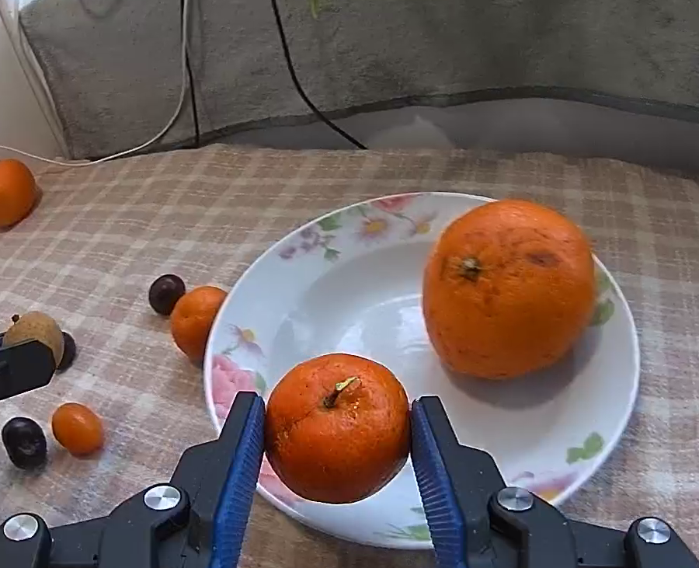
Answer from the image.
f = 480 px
Prompt: Is it the mandarin near [338, 437] or the floral plate near [602, 418] that's farther from the camera?
Response: the floral plate

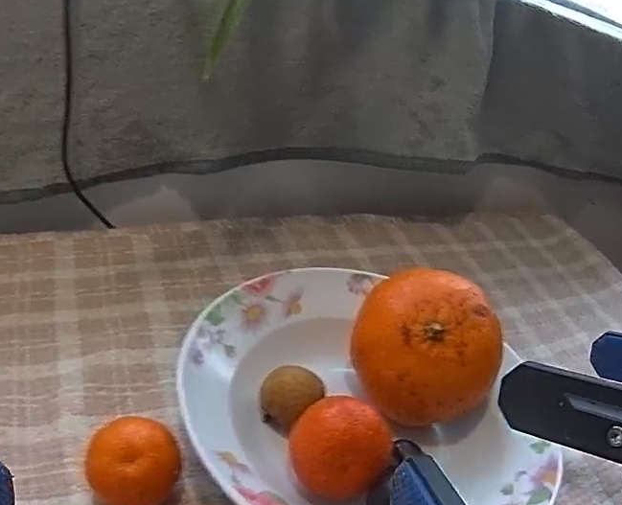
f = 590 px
Prompt: Is it the flowered white plate near [215, 360] or the spot at pixel [338, 457] that's farther from the camera?
Response: the flowered white plate near [215, 360]

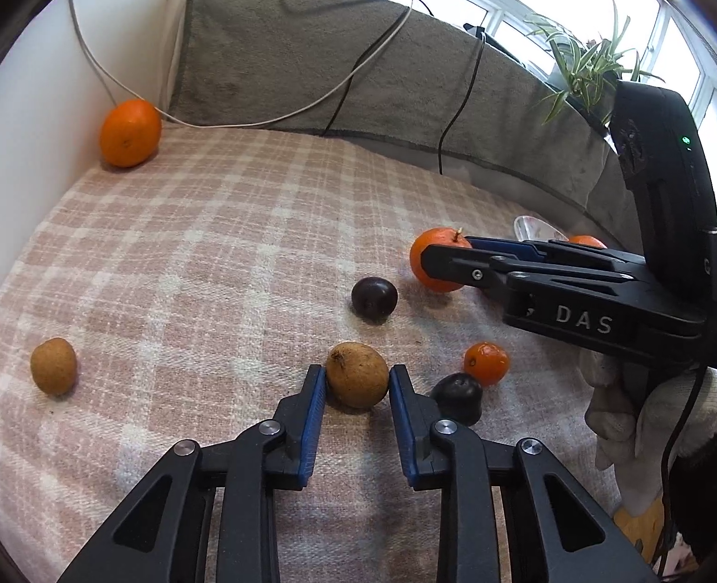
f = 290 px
Prompt: Is it the pink checked cloth near [201, 232] or the spot at pixel [194, 502] that's farther from the camera?
Response: the pink checked cloth near [201, 232]

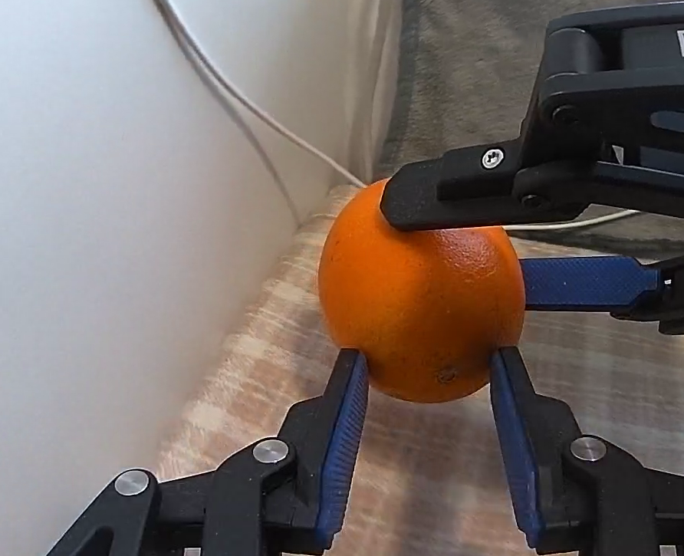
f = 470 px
Prompt: Is it the spot at pixel [487, 442] or the spot at pixel [453, 386] that's farther from the camera?
Response: the spot at pixel [487, 442]

